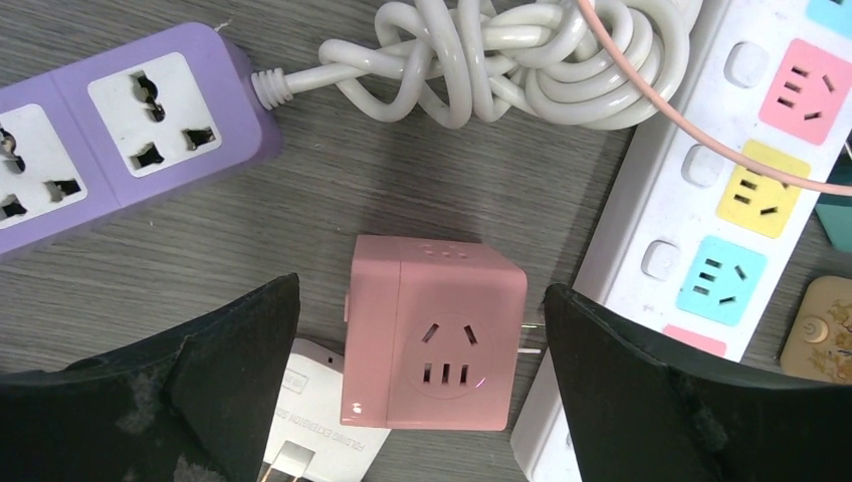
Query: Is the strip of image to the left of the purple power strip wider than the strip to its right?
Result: No.
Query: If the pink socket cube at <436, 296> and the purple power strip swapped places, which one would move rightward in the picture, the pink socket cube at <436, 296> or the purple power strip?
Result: The purple power strip.
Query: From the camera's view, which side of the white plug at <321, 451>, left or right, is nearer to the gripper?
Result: Right.
